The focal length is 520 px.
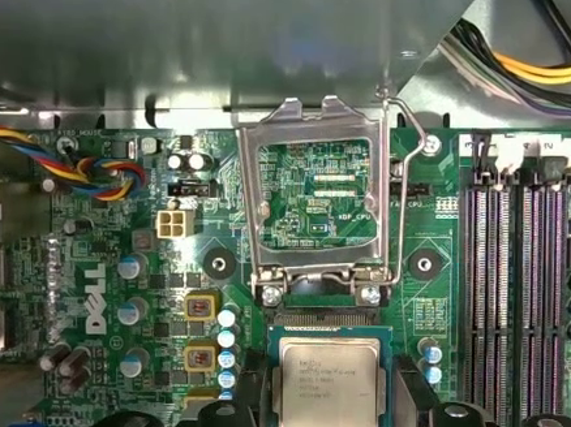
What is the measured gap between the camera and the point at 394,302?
18.7 centimetres

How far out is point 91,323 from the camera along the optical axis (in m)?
0.195

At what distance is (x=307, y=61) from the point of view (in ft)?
0.411

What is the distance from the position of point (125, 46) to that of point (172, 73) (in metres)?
0.027

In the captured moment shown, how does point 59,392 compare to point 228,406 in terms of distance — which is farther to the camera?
point 59,392

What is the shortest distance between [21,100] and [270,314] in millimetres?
114

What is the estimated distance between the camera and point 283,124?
0.522 feet

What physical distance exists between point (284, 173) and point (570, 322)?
11.8cm

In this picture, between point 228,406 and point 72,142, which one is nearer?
point 228,406

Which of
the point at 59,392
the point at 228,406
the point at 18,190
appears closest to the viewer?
the point at 228,406

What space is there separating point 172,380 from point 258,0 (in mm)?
150

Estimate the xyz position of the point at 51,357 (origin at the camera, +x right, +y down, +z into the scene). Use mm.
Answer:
(-82, 51, 185)

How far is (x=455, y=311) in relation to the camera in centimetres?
18.5

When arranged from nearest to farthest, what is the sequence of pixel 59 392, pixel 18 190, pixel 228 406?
pixel 228 406, pixel 18 190, pixel 59 392

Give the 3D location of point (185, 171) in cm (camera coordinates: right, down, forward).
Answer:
(-3.5, -1.5, 18.7)

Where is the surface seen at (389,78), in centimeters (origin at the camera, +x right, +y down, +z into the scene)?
(2.9, -3.7, 14.1)

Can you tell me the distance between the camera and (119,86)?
6.16 inches

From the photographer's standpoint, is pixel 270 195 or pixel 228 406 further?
pixel 270 195

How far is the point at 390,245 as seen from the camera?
0.184 metres

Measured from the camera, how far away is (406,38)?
10.4cm

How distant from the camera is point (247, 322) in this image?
191mm

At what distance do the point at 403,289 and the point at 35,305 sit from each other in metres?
0.136

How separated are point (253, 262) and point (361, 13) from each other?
11.0cm
